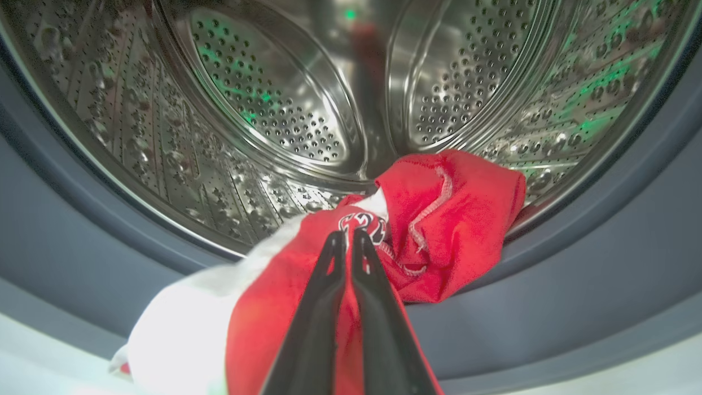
- depth of point x=53, y=321: 12.2 centimeters.
- depth of point x=468, y=310: 15.2 centimeters.
- depth of point x=529, y=333: 12.5 centimeters.
- depth of point x=516, y=372: 12.0 centimeters.
- depth of point x=82, y=330: 13.0 centimeters.
- depth of point x=77, y=364: 12.7 centimeters.
- viewer distance to point x=469, y=303: 15.4 centimeters.
